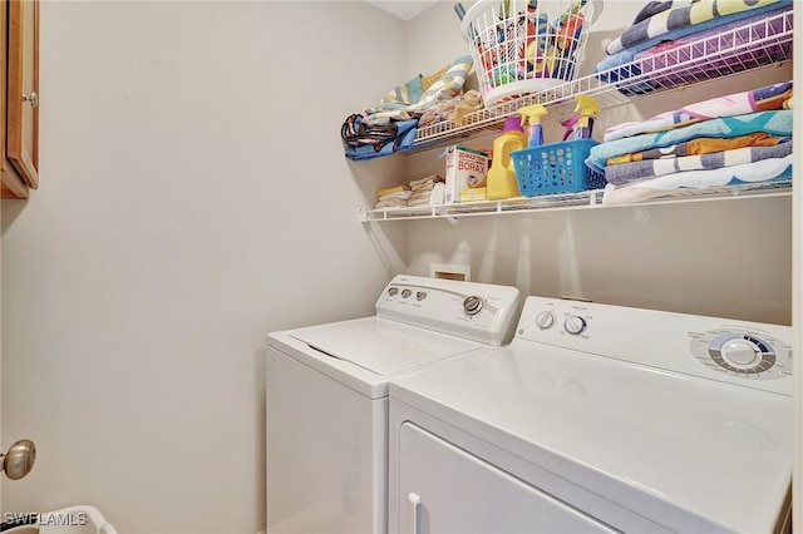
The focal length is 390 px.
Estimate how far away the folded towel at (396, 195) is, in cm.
177.9
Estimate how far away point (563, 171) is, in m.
1.116
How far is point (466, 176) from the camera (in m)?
1.459
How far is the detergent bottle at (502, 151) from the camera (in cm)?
130.4
